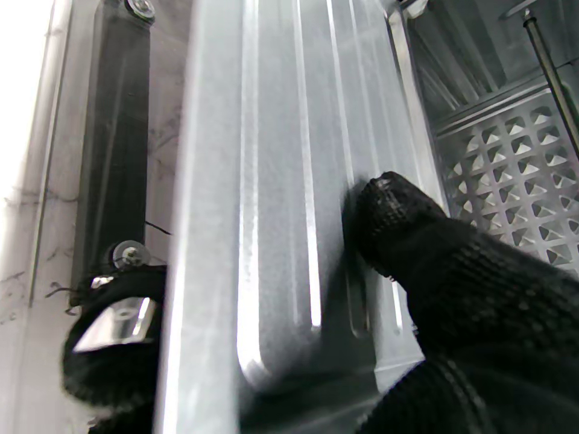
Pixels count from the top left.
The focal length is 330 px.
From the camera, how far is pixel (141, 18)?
5.3 inches.
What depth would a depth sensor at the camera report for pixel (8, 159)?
4.6 inches.
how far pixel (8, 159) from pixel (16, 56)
1.6 inches.
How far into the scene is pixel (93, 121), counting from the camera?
4.7 inches.
